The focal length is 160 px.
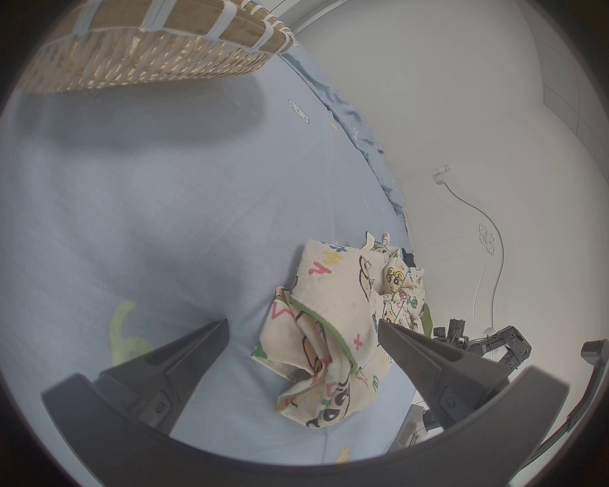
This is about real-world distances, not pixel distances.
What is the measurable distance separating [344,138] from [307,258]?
1.536 ft

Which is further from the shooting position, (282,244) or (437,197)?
(437,197)

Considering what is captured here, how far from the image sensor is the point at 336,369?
0.071 metres

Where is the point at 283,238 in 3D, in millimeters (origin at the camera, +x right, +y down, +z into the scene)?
(-16, -4, 127)

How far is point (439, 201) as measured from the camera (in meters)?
1.033

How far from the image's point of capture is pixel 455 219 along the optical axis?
0.912 m

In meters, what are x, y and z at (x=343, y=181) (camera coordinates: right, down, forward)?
(0.071, -0.114, 0.286)

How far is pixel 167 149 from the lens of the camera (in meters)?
0.070

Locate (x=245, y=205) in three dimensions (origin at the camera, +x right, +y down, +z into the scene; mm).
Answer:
(-40, -26, 107)

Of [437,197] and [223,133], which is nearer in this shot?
[223,133]

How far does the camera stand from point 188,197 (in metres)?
0.077

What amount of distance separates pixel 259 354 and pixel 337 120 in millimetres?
621

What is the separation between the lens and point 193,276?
7.1 centimetres

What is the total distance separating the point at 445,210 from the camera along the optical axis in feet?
3.225

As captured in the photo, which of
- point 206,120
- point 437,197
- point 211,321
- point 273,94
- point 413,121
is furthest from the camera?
point 413,121

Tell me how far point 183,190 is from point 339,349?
0.401 feet

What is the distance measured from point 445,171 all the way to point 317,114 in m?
1.430

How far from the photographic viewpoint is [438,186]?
1075mm

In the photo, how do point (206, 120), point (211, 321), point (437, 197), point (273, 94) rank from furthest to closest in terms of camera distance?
point (437, 197), point (273, 94), point (206, 120), point (211, 321)

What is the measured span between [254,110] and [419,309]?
693mm

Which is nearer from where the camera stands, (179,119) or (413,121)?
(179,119)

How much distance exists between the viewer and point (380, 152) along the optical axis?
0.709 m

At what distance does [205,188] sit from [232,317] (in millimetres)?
76
